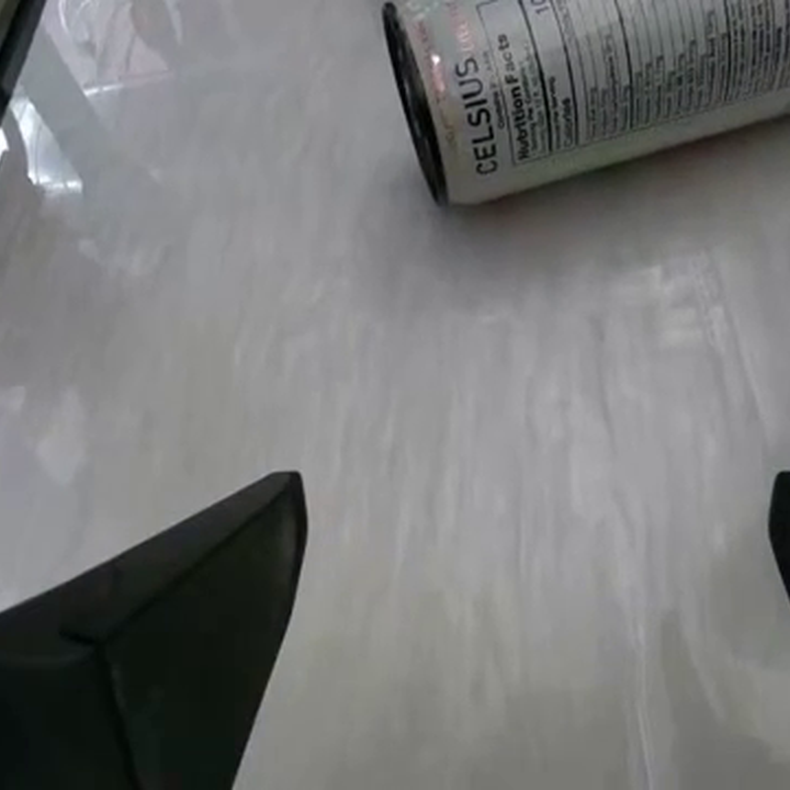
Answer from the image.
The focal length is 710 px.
pre-approach end effector alignment for the can at pixel (551, 86) = 0.8 cm right; 6.5 cm up
jaw tips to the can at pixel (551, 86) forward along the tool axis = 9.2 cm
